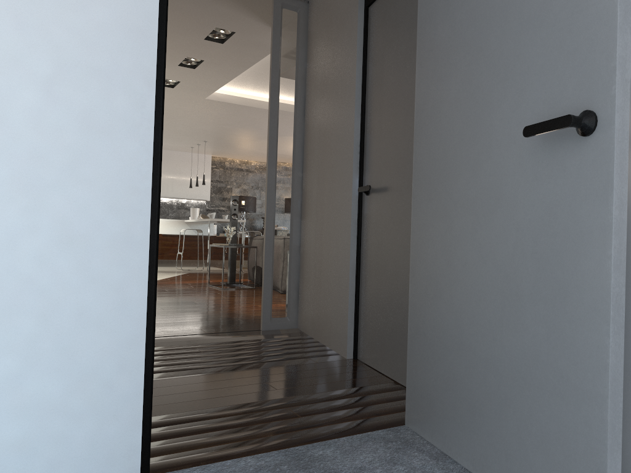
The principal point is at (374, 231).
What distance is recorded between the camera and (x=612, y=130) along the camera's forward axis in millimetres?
1170

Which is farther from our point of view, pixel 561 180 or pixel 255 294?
pixel 255 294

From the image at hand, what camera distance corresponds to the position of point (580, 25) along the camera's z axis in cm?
127

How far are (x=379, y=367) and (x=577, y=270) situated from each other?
173 centimetres

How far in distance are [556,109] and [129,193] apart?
1.12 meters

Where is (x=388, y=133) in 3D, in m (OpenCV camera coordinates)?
(0.07, -0.51, 2.82)

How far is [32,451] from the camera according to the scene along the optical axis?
52.0 inches

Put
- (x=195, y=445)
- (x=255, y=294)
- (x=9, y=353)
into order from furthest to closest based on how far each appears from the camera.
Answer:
1. (x=255, y=294)
2. (x=195, y=445)
3. (x=9, y=353)

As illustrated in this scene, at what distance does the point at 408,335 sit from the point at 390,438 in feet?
1.18

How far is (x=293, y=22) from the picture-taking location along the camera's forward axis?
4112 millimetres

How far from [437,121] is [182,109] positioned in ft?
22.4

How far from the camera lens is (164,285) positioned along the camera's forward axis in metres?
7.22

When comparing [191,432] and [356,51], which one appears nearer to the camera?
[191,432]

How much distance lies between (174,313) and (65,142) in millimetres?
3562

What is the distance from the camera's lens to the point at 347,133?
323cm

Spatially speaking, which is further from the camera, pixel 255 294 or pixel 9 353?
pixel 255 294

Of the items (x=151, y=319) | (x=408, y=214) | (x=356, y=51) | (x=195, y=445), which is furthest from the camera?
(x=356, y=51)

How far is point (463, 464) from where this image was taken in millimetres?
1645

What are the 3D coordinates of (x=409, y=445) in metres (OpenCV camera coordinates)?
(0.11, 0.72, 1.81)

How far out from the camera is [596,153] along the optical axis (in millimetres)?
1208

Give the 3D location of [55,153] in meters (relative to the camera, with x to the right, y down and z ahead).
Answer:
(-0.79, -0.19, 1.34)

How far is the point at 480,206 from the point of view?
1.61 metres

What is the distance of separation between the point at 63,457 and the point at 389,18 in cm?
242
